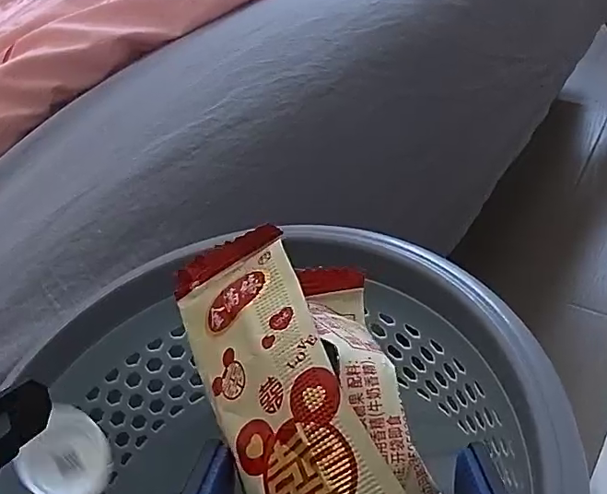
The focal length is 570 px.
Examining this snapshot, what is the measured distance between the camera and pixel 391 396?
0.103 metres

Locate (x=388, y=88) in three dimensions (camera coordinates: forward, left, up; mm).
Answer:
(455, -68, 133)

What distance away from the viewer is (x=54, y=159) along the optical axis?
0.373 meters

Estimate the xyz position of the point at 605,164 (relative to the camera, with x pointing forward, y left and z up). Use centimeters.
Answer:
(96.5, -57.0, 17.1)

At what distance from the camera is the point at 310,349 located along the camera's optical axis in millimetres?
109

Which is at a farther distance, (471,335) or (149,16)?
(149,16)

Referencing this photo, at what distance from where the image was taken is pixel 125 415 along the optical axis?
0.295 meters

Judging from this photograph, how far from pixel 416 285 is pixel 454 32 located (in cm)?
38.1

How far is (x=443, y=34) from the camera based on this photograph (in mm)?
500

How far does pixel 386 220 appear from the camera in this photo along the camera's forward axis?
48.1 centimetres

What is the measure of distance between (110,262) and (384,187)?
0.241 metres

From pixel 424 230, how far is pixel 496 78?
0.205 m

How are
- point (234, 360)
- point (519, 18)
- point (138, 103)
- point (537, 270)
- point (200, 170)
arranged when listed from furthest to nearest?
point (537, 270) → point (519, 18) → point (138, 103) → point (200, 170) → point (234, 360)

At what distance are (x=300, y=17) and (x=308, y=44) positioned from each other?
0.042 metres

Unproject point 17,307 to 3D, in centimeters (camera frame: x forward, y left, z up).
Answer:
(29.8, 16.7, -3.1)

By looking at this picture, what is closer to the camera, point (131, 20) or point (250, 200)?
point (250, 200)

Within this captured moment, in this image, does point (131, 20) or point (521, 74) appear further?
point (521, 74)

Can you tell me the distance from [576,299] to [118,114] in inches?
26.79

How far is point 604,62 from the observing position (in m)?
1.211

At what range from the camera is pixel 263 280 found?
12.4cm

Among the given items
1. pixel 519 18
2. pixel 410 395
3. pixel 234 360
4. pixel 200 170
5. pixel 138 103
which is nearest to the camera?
pixel 234 360

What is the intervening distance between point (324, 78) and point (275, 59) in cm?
4.0

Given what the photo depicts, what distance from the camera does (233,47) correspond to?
42.8 centimetres
